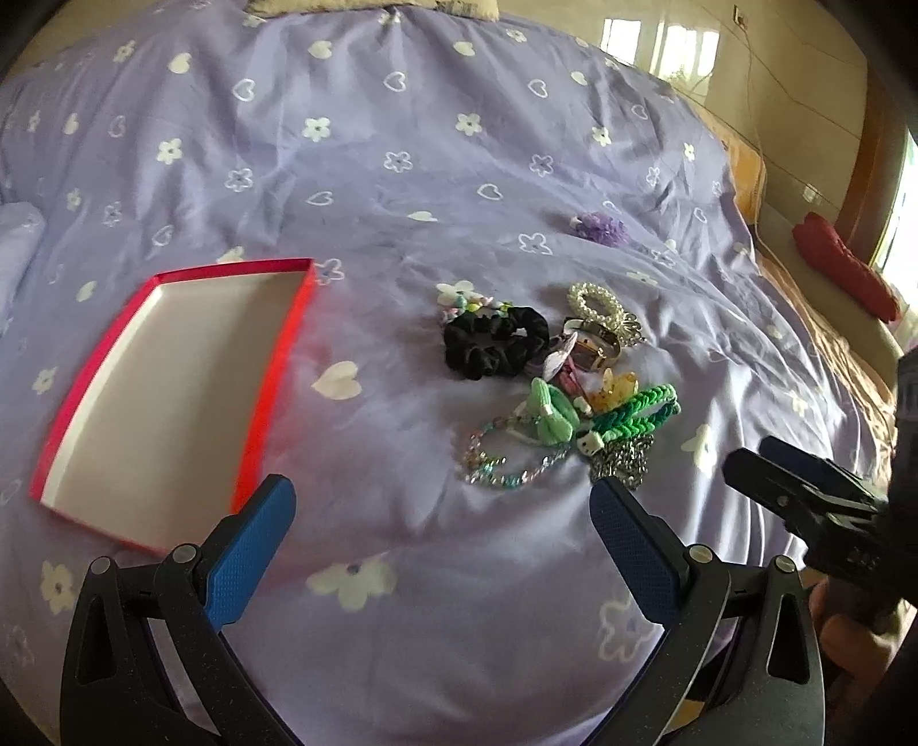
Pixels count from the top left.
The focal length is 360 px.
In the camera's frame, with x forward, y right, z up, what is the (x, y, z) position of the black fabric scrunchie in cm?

25.1, 2.4, 1.2

